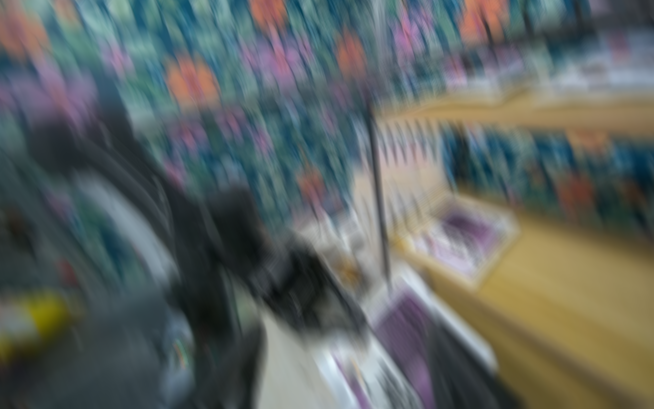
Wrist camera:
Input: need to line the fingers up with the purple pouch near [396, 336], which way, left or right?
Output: Right.
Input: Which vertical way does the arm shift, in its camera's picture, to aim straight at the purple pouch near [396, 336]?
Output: Down.
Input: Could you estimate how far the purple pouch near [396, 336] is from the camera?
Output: 20.1 cm.
